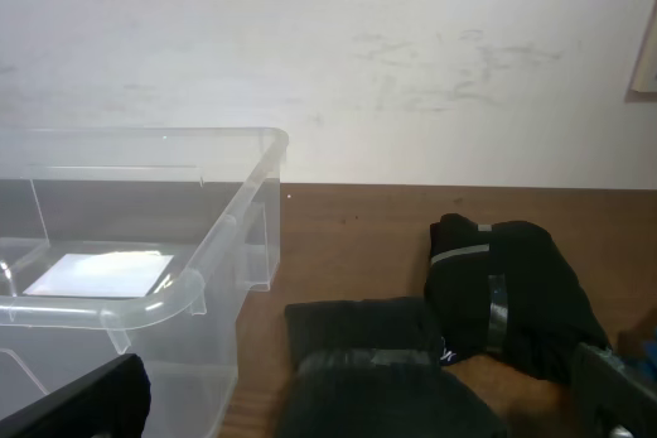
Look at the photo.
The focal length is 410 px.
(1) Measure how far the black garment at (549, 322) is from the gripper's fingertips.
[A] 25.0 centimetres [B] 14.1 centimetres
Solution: A
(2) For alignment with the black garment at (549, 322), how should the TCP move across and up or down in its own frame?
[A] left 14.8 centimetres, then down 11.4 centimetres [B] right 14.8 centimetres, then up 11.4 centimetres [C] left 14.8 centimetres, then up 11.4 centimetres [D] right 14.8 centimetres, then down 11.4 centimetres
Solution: D
